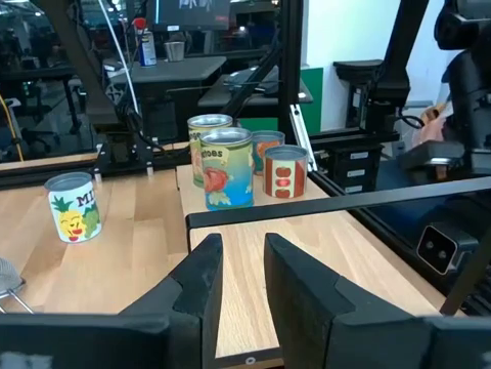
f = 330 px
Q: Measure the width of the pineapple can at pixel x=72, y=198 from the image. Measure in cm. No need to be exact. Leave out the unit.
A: 6
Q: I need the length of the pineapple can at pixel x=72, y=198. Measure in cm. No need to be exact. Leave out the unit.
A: 10
